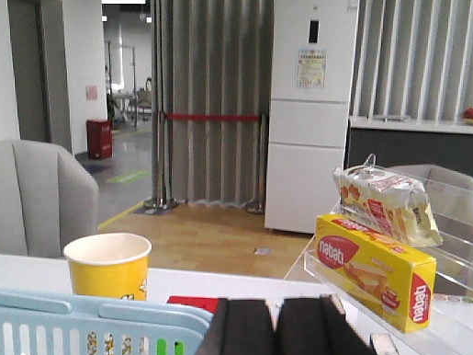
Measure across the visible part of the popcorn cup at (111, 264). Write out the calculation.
Real span ≈ 10.3 cm
Opposite edges: (68, 260), (146, 268)
Span in the image = √((146 − 68)² + (268 − 260)²) = 78 px
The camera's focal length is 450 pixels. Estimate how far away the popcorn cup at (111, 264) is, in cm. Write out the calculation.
Depth = focal length × real span ÷ span in the image = 450 × 10.3 ÷ 78 = 59.4 cm
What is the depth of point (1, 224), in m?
1.69
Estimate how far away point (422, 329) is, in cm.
52.2
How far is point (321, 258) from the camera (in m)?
0.65
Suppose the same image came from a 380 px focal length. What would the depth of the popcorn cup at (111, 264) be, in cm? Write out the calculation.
Depth = focal length × real span ÷ span in the image = 380 × 10.3 ÷ 78 = 50.2 cm
